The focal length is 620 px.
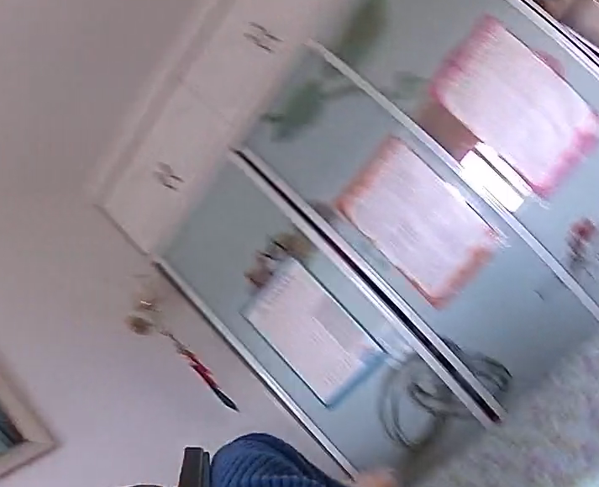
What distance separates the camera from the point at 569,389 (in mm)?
1395

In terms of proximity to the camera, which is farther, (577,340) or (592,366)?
(577,340)

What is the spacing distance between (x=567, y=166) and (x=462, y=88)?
516 mm

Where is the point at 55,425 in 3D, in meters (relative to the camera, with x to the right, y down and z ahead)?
(-0.868, 0.645, 2.061)

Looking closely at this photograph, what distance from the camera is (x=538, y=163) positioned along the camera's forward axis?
235.0cm

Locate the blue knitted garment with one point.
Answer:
(260, 468)

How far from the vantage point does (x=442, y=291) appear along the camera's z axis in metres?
2.622

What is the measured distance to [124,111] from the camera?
2.972m

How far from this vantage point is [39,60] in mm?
2233

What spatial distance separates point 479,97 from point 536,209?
1.615 feet

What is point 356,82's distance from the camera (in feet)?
8.610

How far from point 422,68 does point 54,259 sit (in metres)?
1.814

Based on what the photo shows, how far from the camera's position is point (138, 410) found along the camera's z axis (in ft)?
7.788

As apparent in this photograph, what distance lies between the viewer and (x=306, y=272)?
2.857 meters

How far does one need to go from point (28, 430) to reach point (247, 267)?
4.363 ft

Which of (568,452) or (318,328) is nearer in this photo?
(568,452)

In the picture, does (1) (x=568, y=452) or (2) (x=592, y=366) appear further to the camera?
(2) (x=592, y=366)

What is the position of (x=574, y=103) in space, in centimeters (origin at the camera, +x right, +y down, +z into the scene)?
(107.9, -56.1, 224.5)
